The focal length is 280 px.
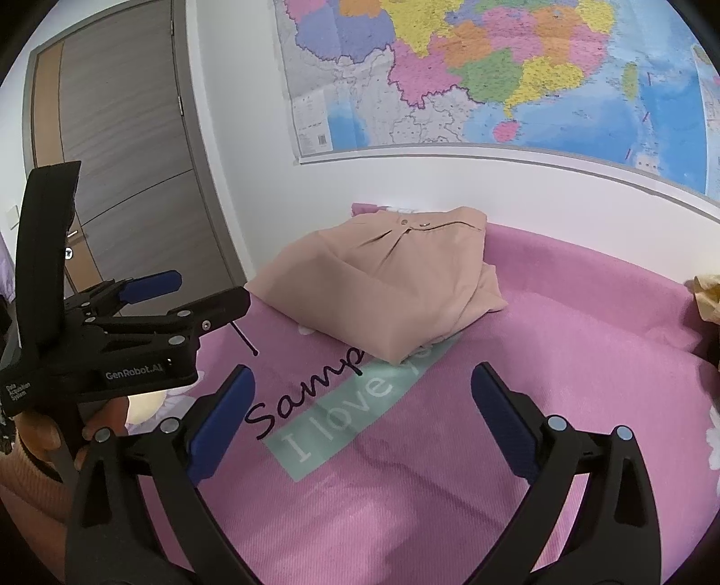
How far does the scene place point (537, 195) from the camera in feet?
0.847

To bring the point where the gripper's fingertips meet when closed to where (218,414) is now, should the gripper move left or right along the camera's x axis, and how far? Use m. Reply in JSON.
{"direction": "left", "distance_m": 0.048}

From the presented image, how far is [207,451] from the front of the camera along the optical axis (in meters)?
0.067

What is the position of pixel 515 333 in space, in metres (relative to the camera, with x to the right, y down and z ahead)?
(0.153, 0.032, 0.242)

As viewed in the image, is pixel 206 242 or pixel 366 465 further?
pixel 206 242

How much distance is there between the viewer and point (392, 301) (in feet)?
0.865

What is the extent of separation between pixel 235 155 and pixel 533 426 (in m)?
1.057

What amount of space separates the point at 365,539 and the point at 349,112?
55.6 centimetres

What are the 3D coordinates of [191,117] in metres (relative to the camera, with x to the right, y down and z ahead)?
(-0.688, -0.747, 0.784)

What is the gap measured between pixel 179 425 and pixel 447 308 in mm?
227

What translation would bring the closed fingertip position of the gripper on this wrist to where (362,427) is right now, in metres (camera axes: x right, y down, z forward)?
(0.000, 0.059, 0.065)

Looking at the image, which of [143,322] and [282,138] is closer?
[143,322]

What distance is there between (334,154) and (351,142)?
0.197 ft

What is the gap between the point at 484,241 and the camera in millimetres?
320

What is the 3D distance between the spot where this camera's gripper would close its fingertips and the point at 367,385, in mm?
104

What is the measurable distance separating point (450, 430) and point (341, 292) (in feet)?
0.576

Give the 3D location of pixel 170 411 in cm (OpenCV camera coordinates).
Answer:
(-19.6, 11.3, 21.9)

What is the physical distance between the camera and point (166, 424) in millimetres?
66

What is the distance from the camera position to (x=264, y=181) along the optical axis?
0.751 m

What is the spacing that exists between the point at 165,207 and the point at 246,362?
3.175 feet

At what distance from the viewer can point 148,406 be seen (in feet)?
0.705

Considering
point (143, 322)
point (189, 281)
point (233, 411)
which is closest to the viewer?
point (233, 411)

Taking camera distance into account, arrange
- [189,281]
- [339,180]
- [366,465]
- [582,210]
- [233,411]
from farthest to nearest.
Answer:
[189,281]
[339,180]
[582,210]
[366,465]
[233,411]

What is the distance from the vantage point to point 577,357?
0.648 feet

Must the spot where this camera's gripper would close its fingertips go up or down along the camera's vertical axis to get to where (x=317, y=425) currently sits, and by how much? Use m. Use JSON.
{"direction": "down", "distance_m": 0.061}

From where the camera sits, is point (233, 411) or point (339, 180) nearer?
point (233, 411)

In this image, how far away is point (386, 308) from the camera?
258 mm
